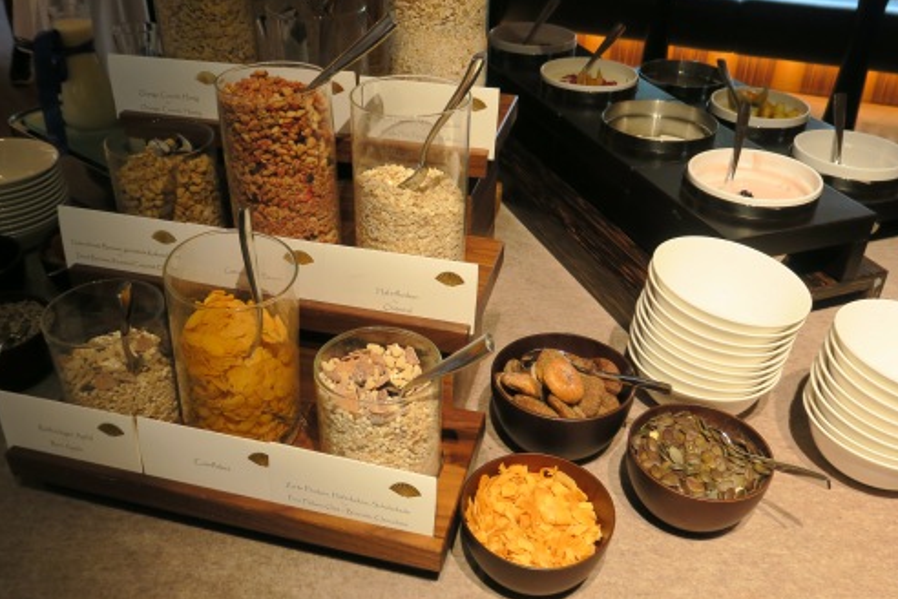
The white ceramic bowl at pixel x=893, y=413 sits ninety-six centimetres from the camera.
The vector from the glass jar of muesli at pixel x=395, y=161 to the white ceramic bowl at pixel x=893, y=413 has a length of forty-eight centimetres.
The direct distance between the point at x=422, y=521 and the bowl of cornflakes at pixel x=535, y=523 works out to nine centimetres.
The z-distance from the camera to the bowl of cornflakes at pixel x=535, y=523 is ninety centimetres.
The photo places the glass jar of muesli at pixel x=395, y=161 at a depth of one hundred two centimetres.
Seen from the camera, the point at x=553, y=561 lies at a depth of eighty-eight centimetres.
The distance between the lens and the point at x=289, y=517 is ninety-two centimetres.
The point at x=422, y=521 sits eighty-nine centimetres from the camera.
